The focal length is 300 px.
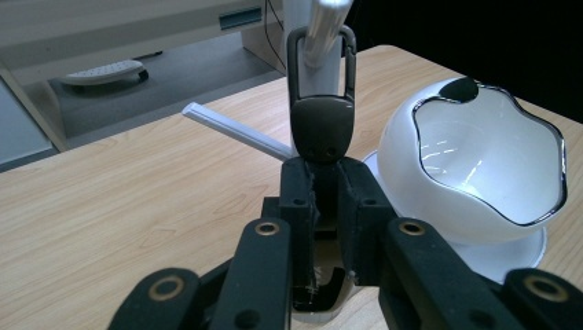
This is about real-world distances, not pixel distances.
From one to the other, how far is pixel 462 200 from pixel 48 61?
1381mm

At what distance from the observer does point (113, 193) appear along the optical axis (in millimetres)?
311

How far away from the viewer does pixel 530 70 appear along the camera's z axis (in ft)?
2.429

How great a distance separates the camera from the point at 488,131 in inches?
10.36

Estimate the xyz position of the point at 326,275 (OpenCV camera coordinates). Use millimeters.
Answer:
(12, 39, 106)

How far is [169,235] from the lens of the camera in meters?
0.272

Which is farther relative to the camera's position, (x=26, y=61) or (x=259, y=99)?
(x=26, y=61)

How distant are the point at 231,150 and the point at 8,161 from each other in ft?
4.379

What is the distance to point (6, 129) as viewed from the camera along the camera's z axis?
111.4cm

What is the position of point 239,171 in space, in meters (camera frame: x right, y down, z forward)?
(-0.057, 0.007, 0.331)

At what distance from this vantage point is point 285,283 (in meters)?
0.055

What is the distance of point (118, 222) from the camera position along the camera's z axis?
0.932 feet

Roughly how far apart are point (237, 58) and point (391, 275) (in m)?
2.039

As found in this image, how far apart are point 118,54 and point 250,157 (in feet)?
3.729

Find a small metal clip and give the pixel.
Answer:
(321, 90)

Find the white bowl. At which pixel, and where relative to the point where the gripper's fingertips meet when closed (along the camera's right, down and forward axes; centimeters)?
(481, 158), offset (16.6, -1.3, 16.0)

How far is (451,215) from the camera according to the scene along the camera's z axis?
0.197m

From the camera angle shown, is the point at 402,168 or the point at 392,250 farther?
the point at 402,168

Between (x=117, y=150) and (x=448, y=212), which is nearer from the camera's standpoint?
(x=448, y=212)
